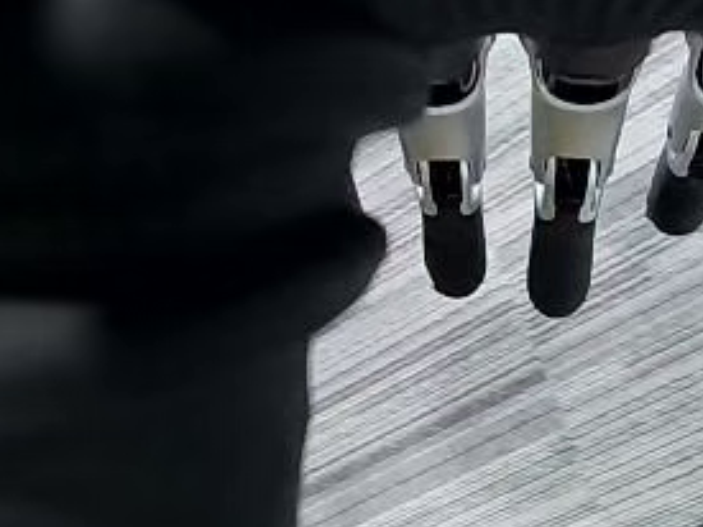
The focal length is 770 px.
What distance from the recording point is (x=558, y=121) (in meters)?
0.14

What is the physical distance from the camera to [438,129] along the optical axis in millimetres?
132

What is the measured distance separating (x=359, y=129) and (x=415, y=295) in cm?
61.5

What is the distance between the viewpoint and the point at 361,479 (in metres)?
0.66

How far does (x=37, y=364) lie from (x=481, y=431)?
22.93 inches

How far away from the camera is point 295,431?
0.07 meters

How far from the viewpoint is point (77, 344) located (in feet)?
0.17

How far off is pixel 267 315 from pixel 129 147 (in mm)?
14

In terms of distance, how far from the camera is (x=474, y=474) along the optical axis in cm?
60.0

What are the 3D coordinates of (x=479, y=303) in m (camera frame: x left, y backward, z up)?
(-0.105, -0.634, -0.033)

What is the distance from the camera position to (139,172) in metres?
0.05

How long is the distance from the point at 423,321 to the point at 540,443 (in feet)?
0.50

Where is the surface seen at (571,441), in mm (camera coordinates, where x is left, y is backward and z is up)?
(-165, -560, -136)

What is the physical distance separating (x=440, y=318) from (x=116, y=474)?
0.60m

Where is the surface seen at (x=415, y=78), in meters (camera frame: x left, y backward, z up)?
(-0.005, -0.066, 0.015)

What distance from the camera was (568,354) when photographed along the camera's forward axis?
578 millimetres

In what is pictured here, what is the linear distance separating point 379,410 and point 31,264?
629 millimetres

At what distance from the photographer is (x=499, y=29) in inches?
3.23
